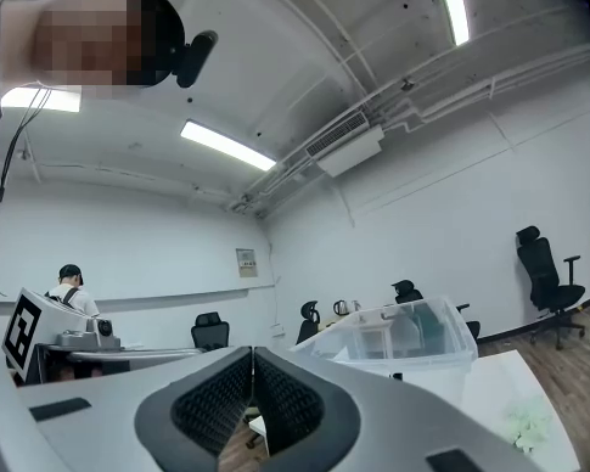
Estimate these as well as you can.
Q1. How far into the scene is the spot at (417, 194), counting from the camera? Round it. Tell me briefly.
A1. The depth is 2.6 m.

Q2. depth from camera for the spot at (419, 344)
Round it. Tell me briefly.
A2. About 0.7 m.

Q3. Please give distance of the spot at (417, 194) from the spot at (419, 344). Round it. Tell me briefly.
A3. Roughly 2.5 m in a straight line.

